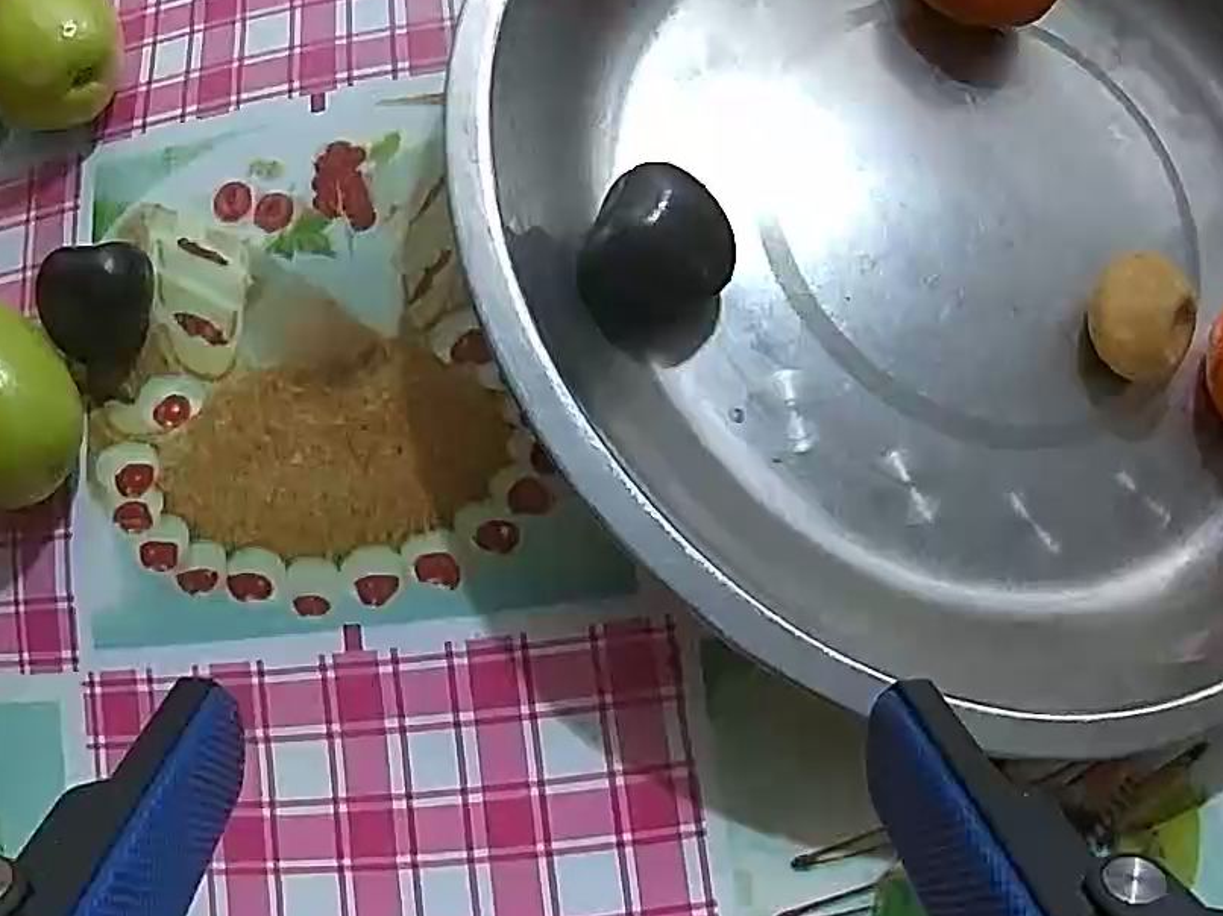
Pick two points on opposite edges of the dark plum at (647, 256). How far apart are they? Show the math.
Real span ≈ 2.8 cm
Edge pixels: (590, 226), (721, 296)
Span in the image = sqrt((721 - 590)^2 + (296 - 226)^2) = 149 px
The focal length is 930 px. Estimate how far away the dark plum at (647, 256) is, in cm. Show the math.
Depth = focal length * real span / span in the image = 930 * 2.8 / 149 = 17.5 cm
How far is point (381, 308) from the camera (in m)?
0.191
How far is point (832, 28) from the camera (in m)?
0.201
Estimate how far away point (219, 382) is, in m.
0.190
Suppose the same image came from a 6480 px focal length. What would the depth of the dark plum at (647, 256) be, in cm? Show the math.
Depth = focal length * real span / span in the image = 6480 * 2.8 / 149 = 121.8 cm
